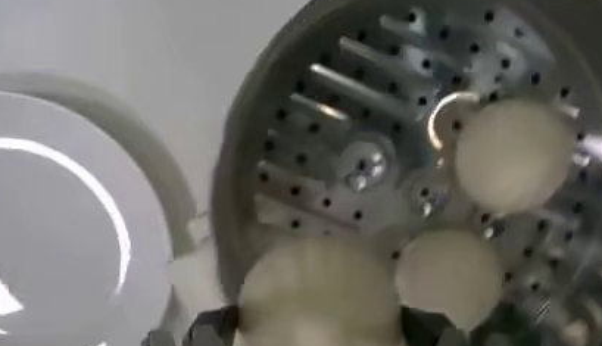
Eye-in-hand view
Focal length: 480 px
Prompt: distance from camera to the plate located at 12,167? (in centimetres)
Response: 46.6

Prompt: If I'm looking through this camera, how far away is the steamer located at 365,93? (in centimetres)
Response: 33.8

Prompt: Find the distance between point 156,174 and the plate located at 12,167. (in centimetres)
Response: 13.8

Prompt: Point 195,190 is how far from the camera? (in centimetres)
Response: 48.9

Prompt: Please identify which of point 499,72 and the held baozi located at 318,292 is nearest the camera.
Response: held baozi located at 318,292

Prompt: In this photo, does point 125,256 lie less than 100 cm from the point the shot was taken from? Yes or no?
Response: yes

